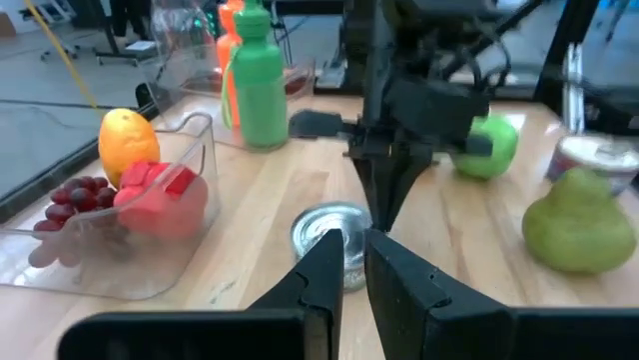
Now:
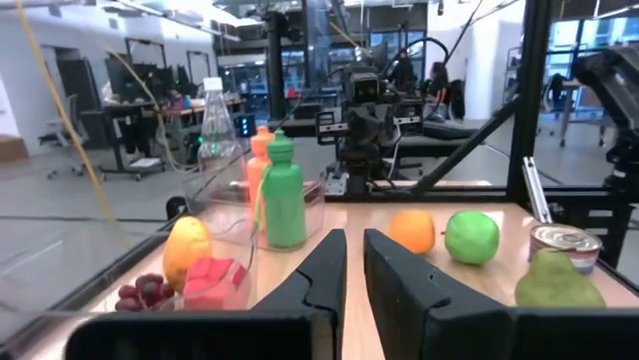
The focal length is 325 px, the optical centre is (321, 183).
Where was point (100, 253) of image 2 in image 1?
[39, 148]
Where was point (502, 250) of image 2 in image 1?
[517, 161]
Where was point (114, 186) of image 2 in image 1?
[108, 71]
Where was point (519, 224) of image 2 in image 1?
[543, 131]
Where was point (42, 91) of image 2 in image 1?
out of view
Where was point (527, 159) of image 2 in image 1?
[573, 49]
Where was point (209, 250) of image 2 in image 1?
[152, 150]
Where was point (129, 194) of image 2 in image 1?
[127, 81]
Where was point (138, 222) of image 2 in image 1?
hidden
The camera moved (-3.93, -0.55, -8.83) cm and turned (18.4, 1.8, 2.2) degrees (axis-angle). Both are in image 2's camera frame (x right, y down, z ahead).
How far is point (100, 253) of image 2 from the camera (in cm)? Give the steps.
Match in image 1: (39, 148)
Lens distortion: small
Corrected for the turn = (39, 148) rotated by (-18.4, -1.8, -2.2) degrees = (15, 266)
Disparity in x = 15 - 100 = -85 px
Pixels from centre = 15 - 321 = -306 px
Depth = (focal length * move right - pixels from centre * move ahead) / disparity = (325 * (-3.93) - (-306) * (-8.83)) / (-85) = (-1277.25 - 2701.98) / (-85) = -3979.23 / (-85) = 46.8 cm
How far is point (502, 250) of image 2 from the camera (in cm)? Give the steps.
Match in image 1: (517, 161)
Lens distortion: small
Corrected for the turn = (517, 161) rotated by (-18.4, -1.8, -2.2) degrees = (509, 259)
Disparity in y = 259 - 250 = 9 px, too small to triangulate
Estimated depth ~ 53.4 cm
